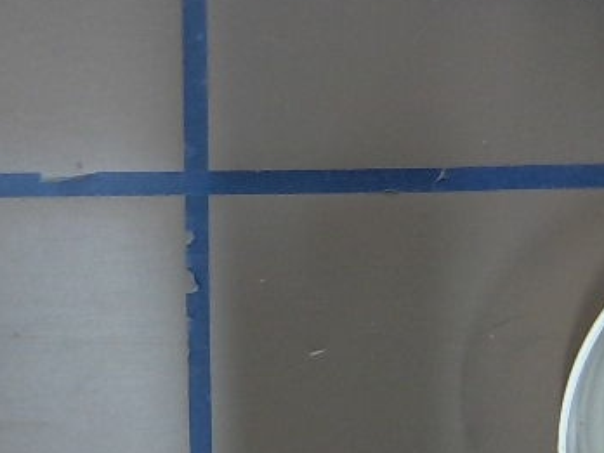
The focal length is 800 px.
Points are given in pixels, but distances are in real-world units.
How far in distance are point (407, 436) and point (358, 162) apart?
12.3 cm

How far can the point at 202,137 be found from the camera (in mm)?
330

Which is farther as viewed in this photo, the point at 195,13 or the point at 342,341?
the point at 342,341

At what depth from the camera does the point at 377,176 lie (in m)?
0.336

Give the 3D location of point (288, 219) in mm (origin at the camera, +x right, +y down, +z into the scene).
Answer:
(-6, -3, 337)

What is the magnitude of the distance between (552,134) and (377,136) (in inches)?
2.80

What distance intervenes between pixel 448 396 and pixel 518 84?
5.28 inches

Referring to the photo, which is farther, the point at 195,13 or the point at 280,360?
the point at 280,360

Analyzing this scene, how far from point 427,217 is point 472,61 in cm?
6.4

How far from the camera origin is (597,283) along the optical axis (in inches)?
13.66

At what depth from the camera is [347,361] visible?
0.347m

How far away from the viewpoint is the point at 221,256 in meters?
0.338

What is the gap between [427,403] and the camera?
13.84 inches

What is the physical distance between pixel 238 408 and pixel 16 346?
0.328 ft

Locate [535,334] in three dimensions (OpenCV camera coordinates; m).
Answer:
(0.100, 0.047, 0.349)

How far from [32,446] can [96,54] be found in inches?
6.78

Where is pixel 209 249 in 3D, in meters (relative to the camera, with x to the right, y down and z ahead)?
(-0.039, 0.009, 0.337)

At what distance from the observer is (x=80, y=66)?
1.064ft

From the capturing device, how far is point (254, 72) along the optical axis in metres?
0.327

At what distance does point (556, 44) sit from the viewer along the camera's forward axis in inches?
13.02
